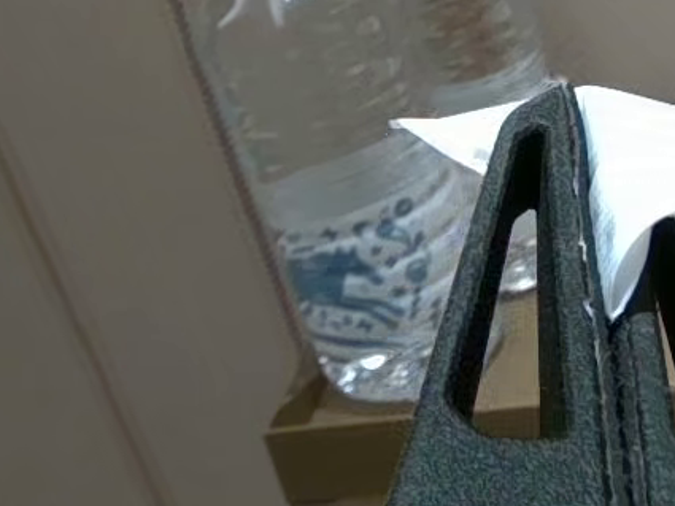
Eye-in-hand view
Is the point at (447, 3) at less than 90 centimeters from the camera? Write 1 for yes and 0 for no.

1

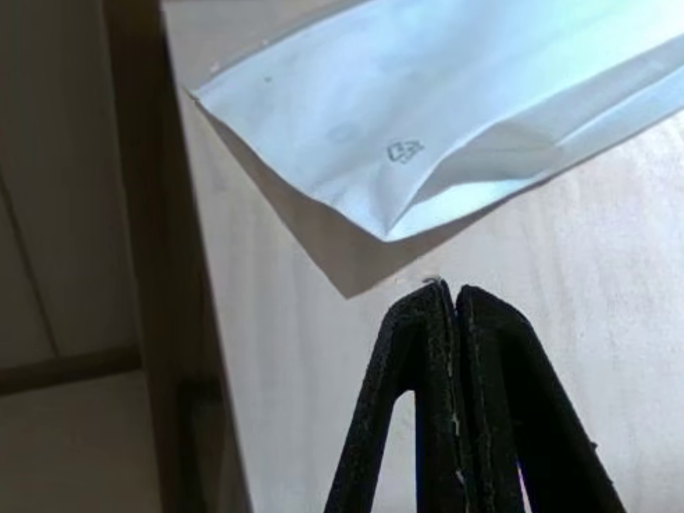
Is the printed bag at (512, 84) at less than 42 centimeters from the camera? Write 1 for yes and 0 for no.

1

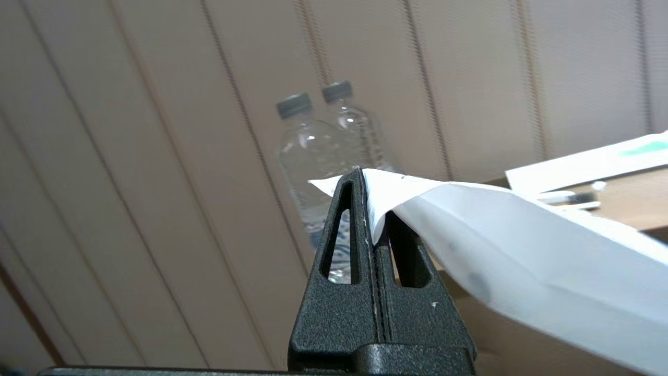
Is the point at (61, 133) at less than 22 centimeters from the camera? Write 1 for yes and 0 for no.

0

